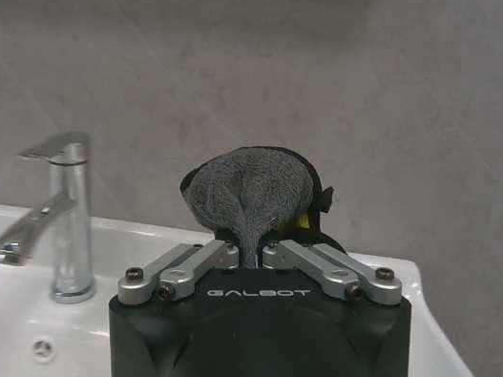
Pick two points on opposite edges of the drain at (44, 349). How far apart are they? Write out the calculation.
Physical size ≈ 2.5 cm
Edge pixels: (31, 354), (54, 346)
Apparent size = √((54 − 31)² + (354 − 346)²) = 24 px
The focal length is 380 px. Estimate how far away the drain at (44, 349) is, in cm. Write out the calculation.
Distance from the camera = focal length × physical size ÷ apparent size = 380 × 2.5 ÷ 24 = 39.6 cm
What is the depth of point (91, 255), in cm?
43.1
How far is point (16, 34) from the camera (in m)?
0.448
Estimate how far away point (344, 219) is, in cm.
46.2
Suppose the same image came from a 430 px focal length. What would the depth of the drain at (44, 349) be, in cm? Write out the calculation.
Distance from the camera = focal length × physical size ÷ apparent size = 430 × 2.5 ÷ 24 = 44.8 cm
